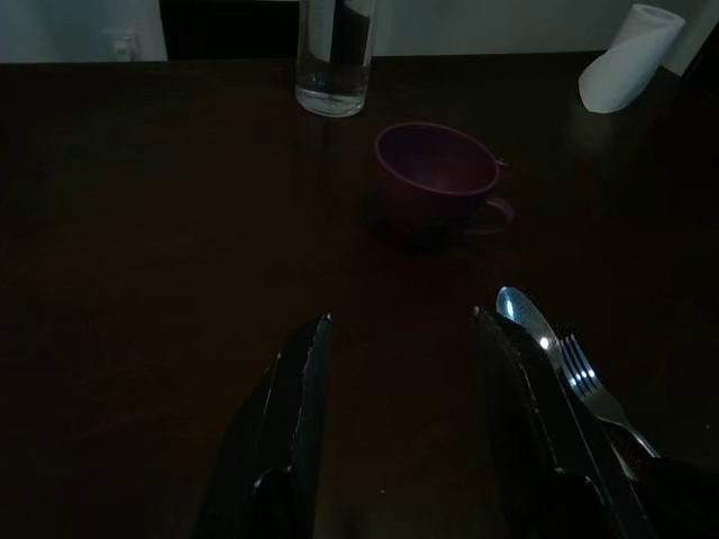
Need depth of point [114, 126] from the camera. I need it in inches. Answer: 16.3 inches
Compute the depth of point [593, 437] in camera coordinates. I need it in inches. Answer: 2.7 inches
How far is point [440, 502] from me, looking through this camera? I need it in inches. Answer: 9.3 inches
